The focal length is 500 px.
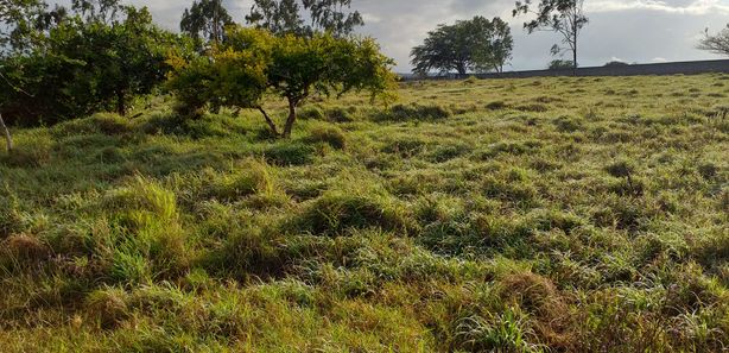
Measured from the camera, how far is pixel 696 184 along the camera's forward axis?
21.6 ft

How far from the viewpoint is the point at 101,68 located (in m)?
11.8

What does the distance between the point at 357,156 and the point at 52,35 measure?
8220 mm

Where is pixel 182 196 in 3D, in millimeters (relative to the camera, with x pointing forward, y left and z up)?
(6164, 2231, -247)

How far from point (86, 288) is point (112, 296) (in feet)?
1.66

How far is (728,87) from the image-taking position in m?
19.4

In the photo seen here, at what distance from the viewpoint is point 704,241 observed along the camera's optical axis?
448cm

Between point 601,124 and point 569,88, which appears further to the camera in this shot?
point 569,88

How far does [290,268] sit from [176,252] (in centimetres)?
103

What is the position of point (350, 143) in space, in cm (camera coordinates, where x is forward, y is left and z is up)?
(998, 27, 66)

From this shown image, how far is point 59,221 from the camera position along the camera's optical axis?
5227 mm

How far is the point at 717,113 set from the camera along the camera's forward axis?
12562 mm

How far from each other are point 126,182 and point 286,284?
364cm

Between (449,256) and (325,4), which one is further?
(325,4)

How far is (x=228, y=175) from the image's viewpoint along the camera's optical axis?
7.02m

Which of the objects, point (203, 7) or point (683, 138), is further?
point (203, 7)

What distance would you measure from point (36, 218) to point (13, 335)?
2.22m

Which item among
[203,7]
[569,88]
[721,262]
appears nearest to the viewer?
[721,262]

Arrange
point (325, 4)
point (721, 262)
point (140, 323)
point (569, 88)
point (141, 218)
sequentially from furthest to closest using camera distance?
point (325, 4) > point (569, 88) > point (141, 218) > point (721, 262) > point (140, 323)

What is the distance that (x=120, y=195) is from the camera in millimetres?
5660

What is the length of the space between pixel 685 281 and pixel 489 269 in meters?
1.43

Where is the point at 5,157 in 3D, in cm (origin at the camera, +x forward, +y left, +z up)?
(814, 581, 31)

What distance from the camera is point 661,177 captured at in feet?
22.6
